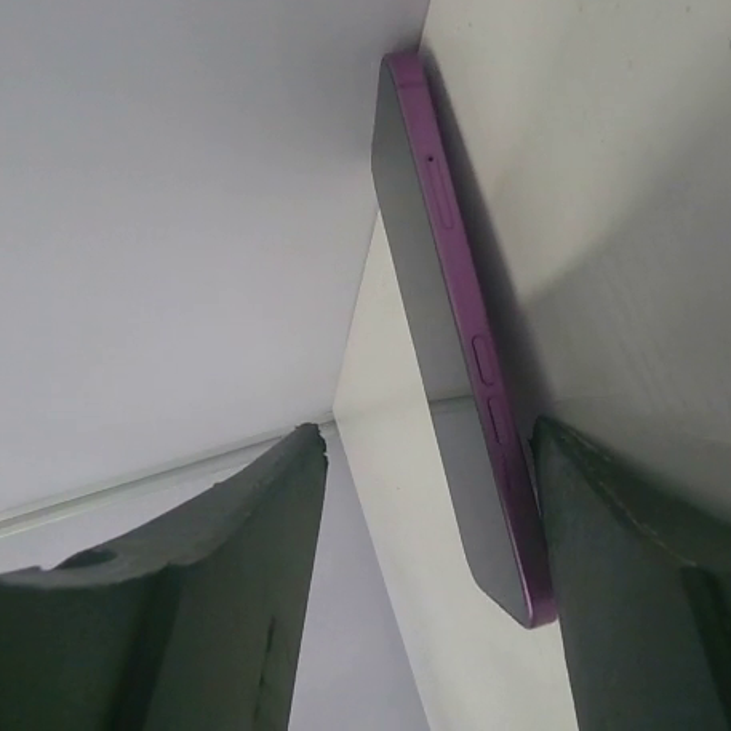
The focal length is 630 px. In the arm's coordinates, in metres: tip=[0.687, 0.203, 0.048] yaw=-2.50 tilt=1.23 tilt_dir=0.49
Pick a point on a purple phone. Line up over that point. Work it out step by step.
Purple phone: at (455, 346)
Where the gripper would land: (472, 417)
Offset right in the image ≈ -0.015 m
Offset up in the image ≈ 0.010 m
Image right, in the arm's axes = (cos(yaw), sin(yaw)) = (cos(-2.50), sin(-2.50)) = (-0.801, -0.598)
Image up, in the arm's axes = (-sin(yaw), cos(yaw)) = (0.598, -0.801)
Move = offset right * image right + offset up * image up = -0.015 * (-0.801, -0.598) + 0.010 * (0.598, -0.801) = (0.018, 0.001) m
New position = tip + move = (0.687, 0.203) + (0.018, 0.001) = (0.705, 0.204) m
Distance to move = sqrt(0.018^2 + 0.001^2) = 0.018 m
Lined up before the move (within 0.02 m)? 0.018 < 0.02, so yes
